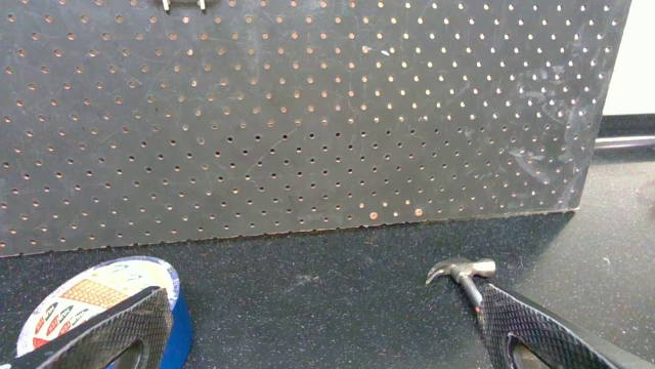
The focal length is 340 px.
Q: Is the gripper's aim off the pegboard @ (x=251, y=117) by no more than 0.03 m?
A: no
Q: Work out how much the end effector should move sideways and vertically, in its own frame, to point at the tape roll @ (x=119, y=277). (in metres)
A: The in-plane displacement from the gripper axis to the tape roll @ (x=119, y=277) amounts to 0.155 m left and 0.101 m down.
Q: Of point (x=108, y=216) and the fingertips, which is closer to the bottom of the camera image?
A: The fingertips are nearer the bottom of the camera image than point (x=108, y=216).
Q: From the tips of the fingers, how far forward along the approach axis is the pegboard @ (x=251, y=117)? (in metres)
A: Depth-wise, along the approach, the pegboard @ (x=251, y=117) lies in front of the fingers by 0.227 m.
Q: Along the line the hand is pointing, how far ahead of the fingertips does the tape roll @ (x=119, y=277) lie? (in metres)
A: Along where the gripper points, the separation between its tips and the tape roll @ (x=119, y=277) is 0.109 m.
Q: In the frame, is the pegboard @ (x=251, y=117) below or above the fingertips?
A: In the frame, the pegboard @ (x=251, y=117) is above the fingertips.
